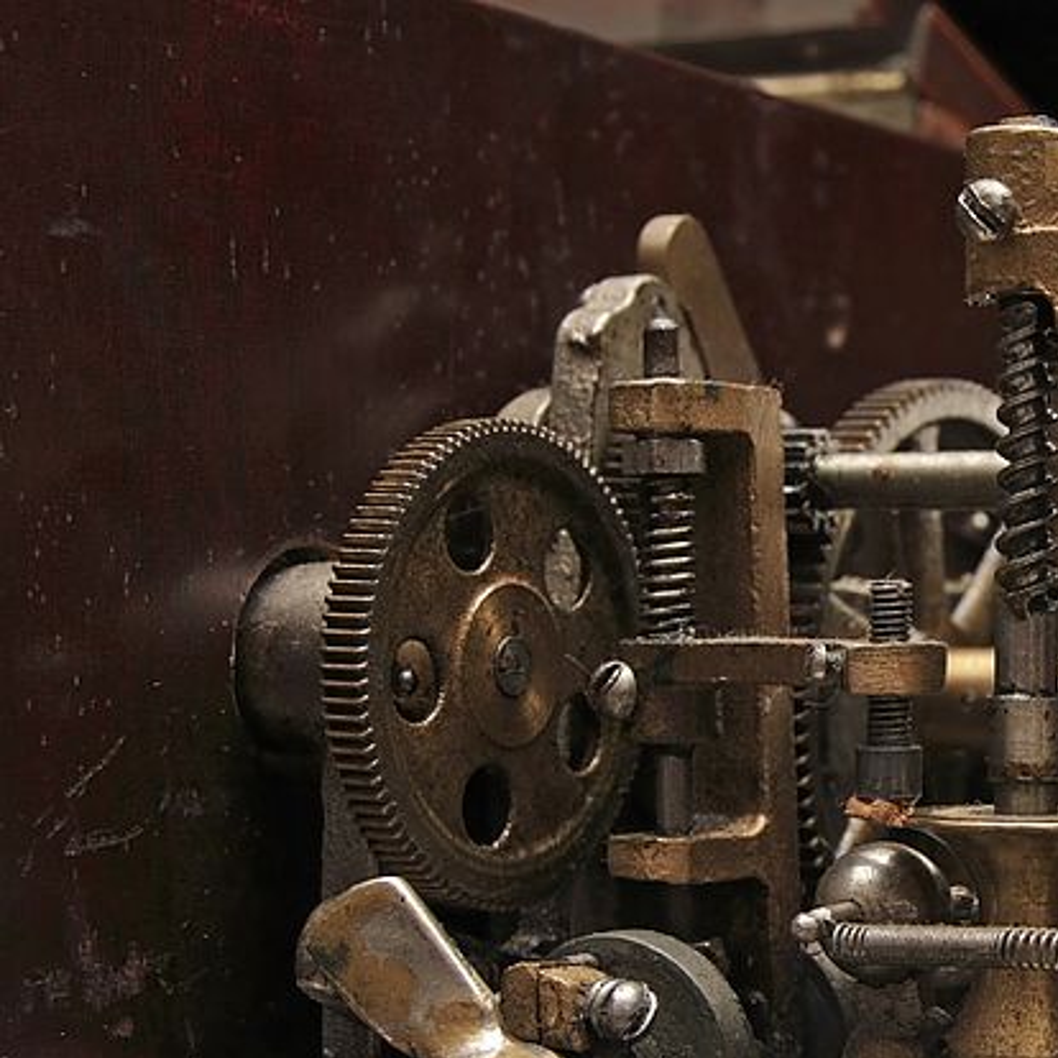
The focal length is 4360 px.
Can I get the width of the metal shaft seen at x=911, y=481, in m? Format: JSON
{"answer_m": 0.007}
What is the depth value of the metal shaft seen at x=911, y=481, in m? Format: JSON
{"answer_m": 0.493}
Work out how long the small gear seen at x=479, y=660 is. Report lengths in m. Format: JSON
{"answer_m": 0.052}
